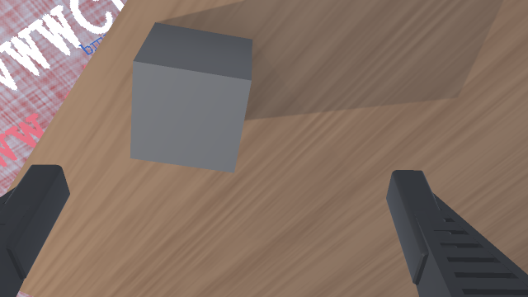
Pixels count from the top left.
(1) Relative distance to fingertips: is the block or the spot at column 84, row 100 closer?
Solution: block
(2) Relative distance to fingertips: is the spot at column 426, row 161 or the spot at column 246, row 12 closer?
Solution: spot at column 246, row 12
